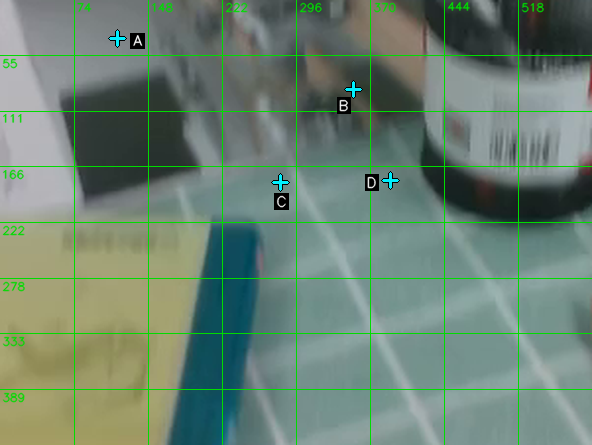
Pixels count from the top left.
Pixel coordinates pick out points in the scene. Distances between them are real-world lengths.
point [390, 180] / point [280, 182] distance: 47mm
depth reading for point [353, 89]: 550mm
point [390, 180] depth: 506mm
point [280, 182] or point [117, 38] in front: point [280, 182]
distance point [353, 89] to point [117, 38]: 125mm
